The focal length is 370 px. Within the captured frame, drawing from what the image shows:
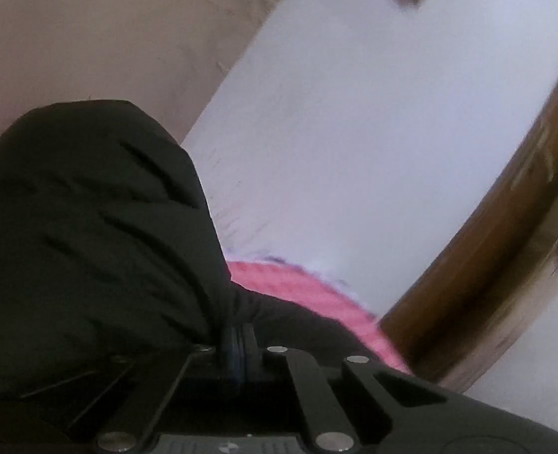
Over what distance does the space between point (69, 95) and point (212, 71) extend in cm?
10.1

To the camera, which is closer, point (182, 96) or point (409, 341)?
point (182, 96)

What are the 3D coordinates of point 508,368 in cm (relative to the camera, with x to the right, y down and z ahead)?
(90.8, 51.7, 114.3)

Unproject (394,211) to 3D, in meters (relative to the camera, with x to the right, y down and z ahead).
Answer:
(0.171, -0.023, 0.524)

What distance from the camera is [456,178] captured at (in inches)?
21.88

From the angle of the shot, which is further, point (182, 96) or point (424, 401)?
point (182, 96)

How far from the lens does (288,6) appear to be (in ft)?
0.859

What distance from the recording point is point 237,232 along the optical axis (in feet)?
1.325

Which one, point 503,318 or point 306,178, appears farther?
point 503,318

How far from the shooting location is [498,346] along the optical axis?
104.5cm

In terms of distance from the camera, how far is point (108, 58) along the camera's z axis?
198 millimetres

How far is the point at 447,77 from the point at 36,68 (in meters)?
0.434

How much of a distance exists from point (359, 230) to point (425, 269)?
29.9cm

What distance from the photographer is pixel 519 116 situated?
0.552 m

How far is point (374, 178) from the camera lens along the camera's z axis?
1.487ft

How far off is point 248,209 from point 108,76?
8.49 inches

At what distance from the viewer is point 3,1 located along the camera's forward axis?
0.136m

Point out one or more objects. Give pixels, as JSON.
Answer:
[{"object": "black garment", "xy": [72, 262]}]
